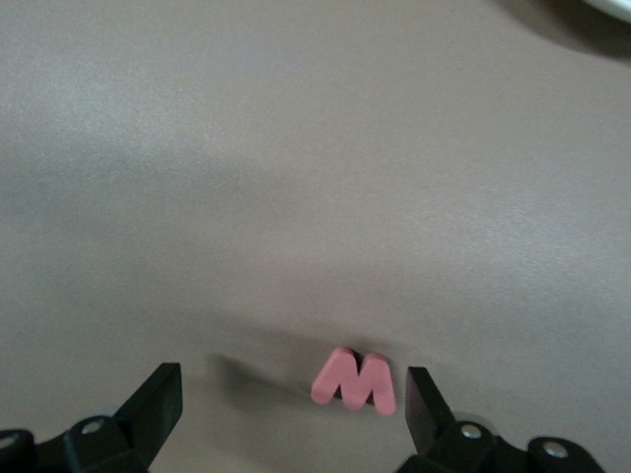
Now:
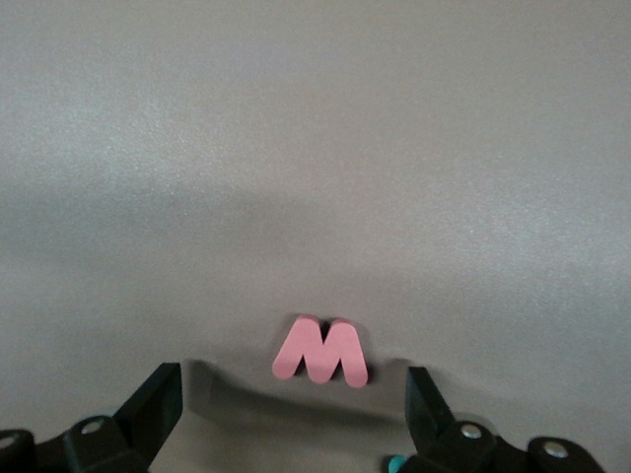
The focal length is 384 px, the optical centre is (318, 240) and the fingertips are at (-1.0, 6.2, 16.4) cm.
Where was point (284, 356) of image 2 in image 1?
[322, 384]
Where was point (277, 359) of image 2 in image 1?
[316, 386]
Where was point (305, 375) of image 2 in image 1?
[340, 400]
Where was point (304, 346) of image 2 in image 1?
[341, 376]
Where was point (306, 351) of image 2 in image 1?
[342, 381]
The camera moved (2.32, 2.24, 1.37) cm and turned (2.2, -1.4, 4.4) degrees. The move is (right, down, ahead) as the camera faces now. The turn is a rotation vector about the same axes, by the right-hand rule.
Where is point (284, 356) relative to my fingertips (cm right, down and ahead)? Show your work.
In image 1: (322, 384)
Lens distortion: small
With the camera's turn undone = (322, 384) rotated by (-2.2, 1.4, -4.4) degrees = (343, 400)
Parallax in x = 343 - 284 = 59 px
Pixels from centre = 343 - 318 = 25 px
Depth = (focal length * move right - pixels from centre * move ahead) / parallax = (384 * 2.32 - 25 * 1.37) / 59 = (890.88 - 34.25) / 59 = 856.63 / 59 = 14.5 cm
Right of the camera = (x - centre x) * depth / focal length = (284 - 318) * 14.5 / 384 = -1.3 cm
Down from the camera = (y - centre y) * depth / focal length = (356 - 240) * 14.5 / 384 = 4.4 cm
From the fingertips = (right, down, depth) - fingertips = (-1.3, 4.4, 14.5) - (-1.0, 6.2, 16.4) = (-0.3, -1.8, -1.9) cm
Is that point where the fingertips would close? no
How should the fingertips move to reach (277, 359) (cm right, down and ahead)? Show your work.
In image 1: (316, 386)
Lens distortion: small
With the camera's turn undone = (316, 386) rotated by (-2.2, 1.4, -4.4) degrees = (337, 403)
Parallax in x = 337 - 277 = 60 px
Pixels from centre = 337 - 318 = 19 px
Depth = (focal length * move right - pixels from centre * move ahead) / parallax = (384 * 2.32 - 19 * 1.37) / 60 = (890.88 - 26.03) / 60 = 864.85 / 60 = 14.4 cm
Right of the camera = (x - centre x) * depth / focal length = (277 - 318) * 14.4 / 384 = -1.5 cm
Down from the camera = (y - centre y) * depth / focal length = (359 - 240) * 14.4 / 384 = 4.5 cm
From the fingertips = (right, down, depth) - fingertips = (-1.5, 4.5, 14.4) - (-1.0, 6.2, 16.4) = (-0.5, -1.7, -2.0) cm
Is that point where the fingertips would close? no
